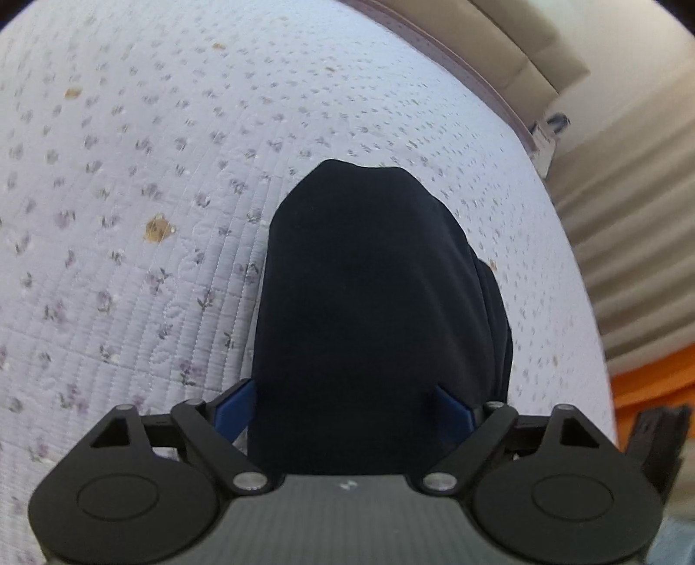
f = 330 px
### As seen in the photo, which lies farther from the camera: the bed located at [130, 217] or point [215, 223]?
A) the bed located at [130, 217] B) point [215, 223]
B

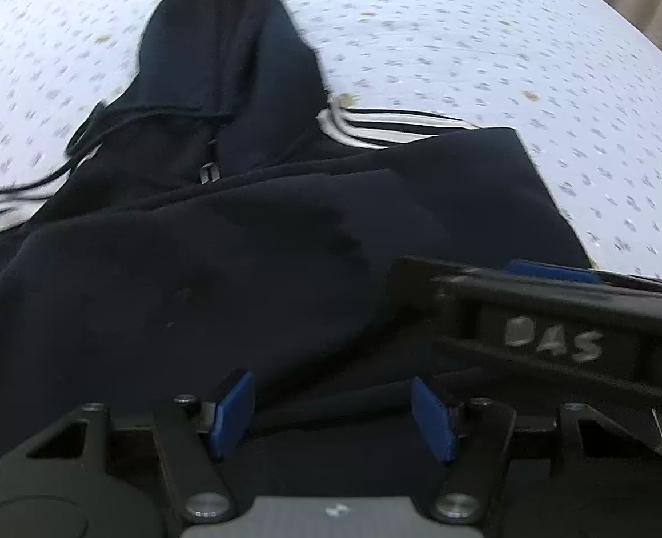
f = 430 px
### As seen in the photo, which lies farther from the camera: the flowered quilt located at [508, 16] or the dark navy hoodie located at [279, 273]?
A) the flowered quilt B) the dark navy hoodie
A

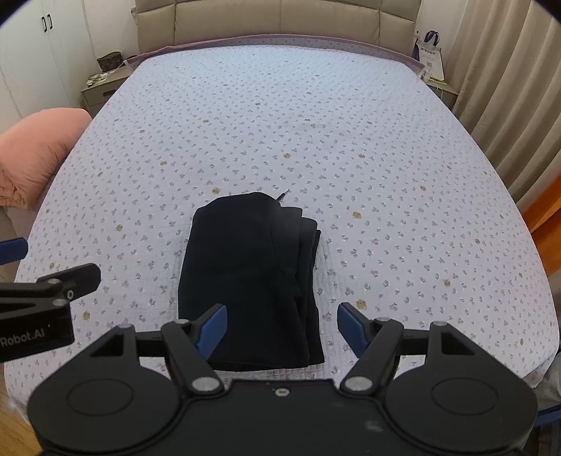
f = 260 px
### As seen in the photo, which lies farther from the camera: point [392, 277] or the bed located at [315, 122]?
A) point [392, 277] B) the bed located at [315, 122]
B

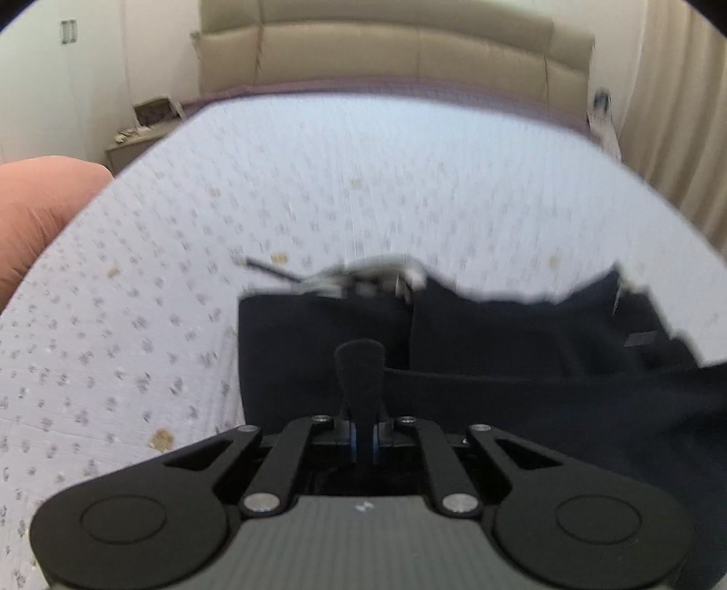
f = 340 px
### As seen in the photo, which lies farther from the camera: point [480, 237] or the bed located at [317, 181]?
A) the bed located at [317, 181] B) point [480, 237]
A

